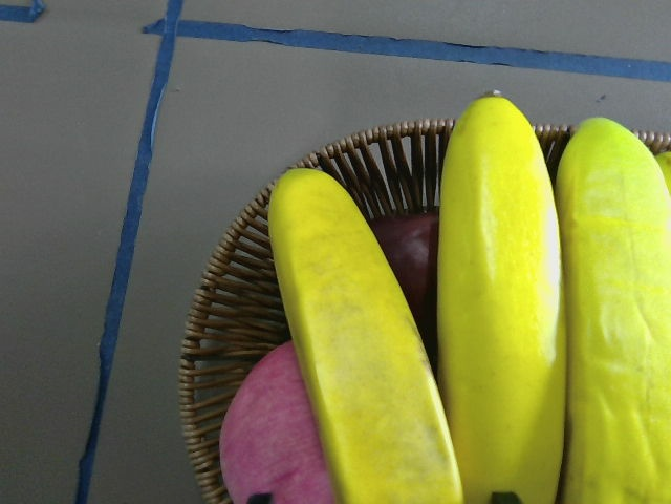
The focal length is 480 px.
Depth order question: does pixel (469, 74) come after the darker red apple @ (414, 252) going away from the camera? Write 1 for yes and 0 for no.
1
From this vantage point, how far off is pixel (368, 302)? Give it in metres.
0.154 metres
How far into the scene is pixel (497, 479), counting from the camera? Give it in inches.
5.6 inches
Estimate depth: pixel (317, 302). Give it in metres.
0.156 metres
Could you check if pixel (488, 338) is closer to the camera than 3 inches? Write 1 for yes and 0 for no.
0
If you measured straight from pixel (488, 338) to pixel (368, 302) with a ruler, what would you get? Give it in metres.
0.038 metres
